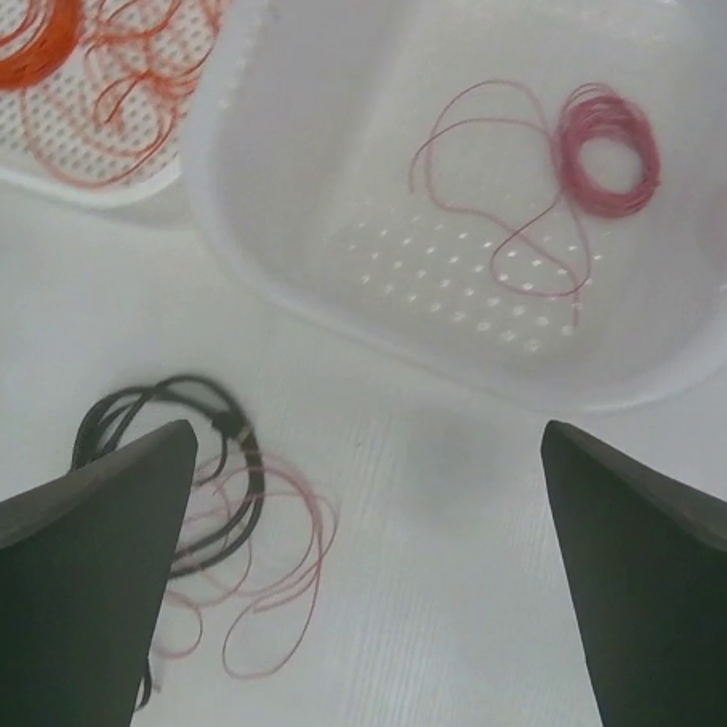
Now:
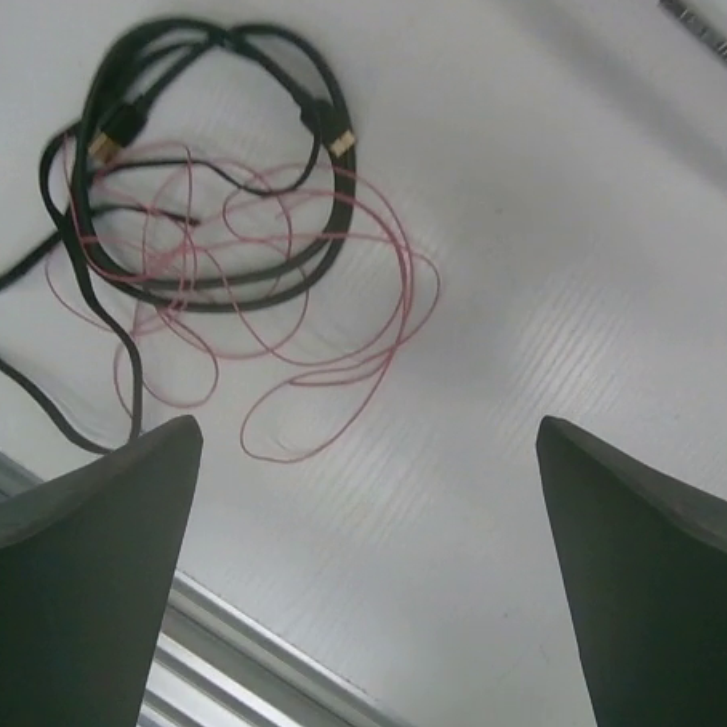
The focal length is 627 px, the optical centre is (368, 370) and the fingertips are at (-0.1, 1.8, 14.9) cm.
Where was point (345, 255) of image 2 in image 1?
[267, 506]
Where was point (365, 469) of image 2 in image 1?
[328, 660]
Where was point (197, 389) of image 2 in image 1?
[189, 638]
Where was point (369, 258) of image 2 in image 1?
[283, 503]
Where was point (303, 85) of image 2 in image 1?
[209, 405]
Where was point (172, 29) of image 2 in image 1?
[119, 398]
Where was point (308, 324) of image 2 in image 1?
[255, 562]
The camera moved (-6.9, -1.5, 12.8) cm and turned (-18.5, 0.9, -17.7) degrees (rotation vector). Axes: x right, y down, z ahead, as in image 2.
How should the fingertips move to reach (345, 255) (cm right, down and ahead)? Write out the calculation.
Match in image 1: (267, 506)
Lens distortion: small
With the camera's turn undone = (267, 506) rotated by (18.5, -0.9, 17.7) degrees = (253, 266)
Disparity in x = 253 − 345 = -92 px
Pixels from centre = 253 − 368 = -115 px
Depth = (focal length × move right − pixels from centre × move ahead) ÷ disparity = (627 × (-6.9) − (-115) × 12.8) ÷ (-92) = (-4326.3 − (-1472)) ÷ (-92) = -2854.3 ÷ (-92) = 31.0 cm
Right of the camera = (x − centre x) × depth ÷ focal length = (345 − 368) × 31.0 ÷ 627 = -1.1 cm
Down from the camera = (y − centre y) × depth ÷ focal length = (255 − 370) × 31.0 ÷ 627 = -5.7 cm
From the fingertips = (right, down, depth) − fingertips = (-1.1, -5.7, 31.0) − (-0.1, 1.8, 14.9) = (-1.0, -7.5, 16.1) cm
Between the fingers? no
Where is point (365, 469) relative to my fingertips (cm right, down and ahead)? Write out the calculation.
Match in image 1: (328, 660)
Lens distortion: small
With the camera's turn undone = (328, 660) rotated by (18.5, -0.9, 17.7) degrees = (272, 418)
Disparity in x = 272 − 365 = -93 px
Pixels from centre = 272 − 368 = -96 px
Depth = (focal length × move right − pixels from centre × move ahead) ÷ disparity = (627 × (-6.9) − (-96) × 12.8) ÷ (-93) = (-4326.3 − (-1228.8)) ÷ (-93) = -3097.5 ÷ (-93) = 33.3 cm
Right of the camera = (x − centre x) × depth ÷ focal length = (365 − 368) × 33.3 ÷ 627 = -0.2 cm
Down from the camera = (y − centre y) × depth ÷ focal length = (469 − 370) × 33.3 ÷ 627 = 5.3 cm
From the fingertips = (right, down, depth) − fingertips = (-0.2, 5.3, 33.3) − (-0.1, 1.8, 14.9) = (-0.1, 3.5, 18.4) cm
Between the fingers? no
